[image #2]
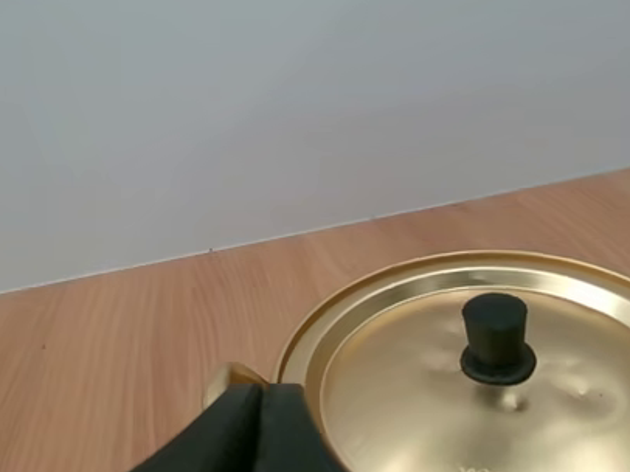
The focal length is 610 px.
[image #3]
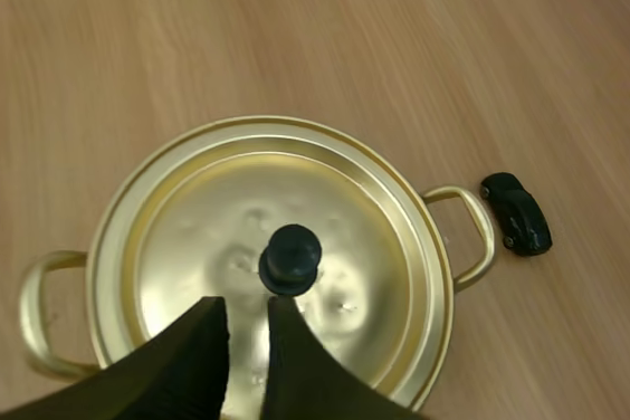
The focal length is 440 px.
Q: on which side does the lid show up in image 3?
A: Left.
